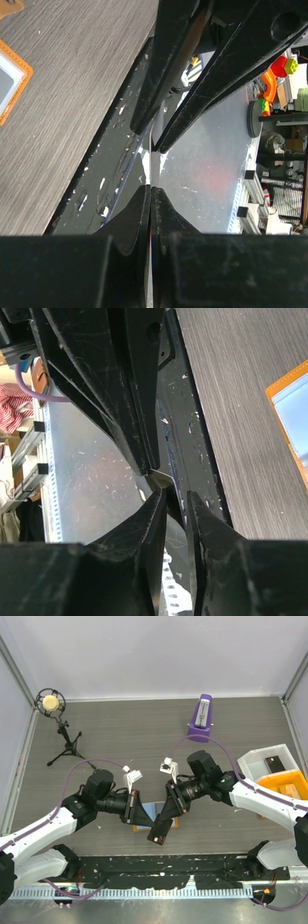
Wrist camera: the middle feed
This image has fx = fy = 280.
the spot at 137,392 camera depth - 131 mm
the spot at 203,494 camera depth - 317 mm
the spot at 31,516 camera depth - 1056 mm
the spot at 190,410 camera depth - 335 mm
the spot at 71,586 camera depth - 32 mm
the spot at 113,385 camera depth - 124 mm
distance camera to the spot at 73,450 - 610 mm
Euclidean distance the spot at 137,392 to the spot at 71,586 - 109 mm
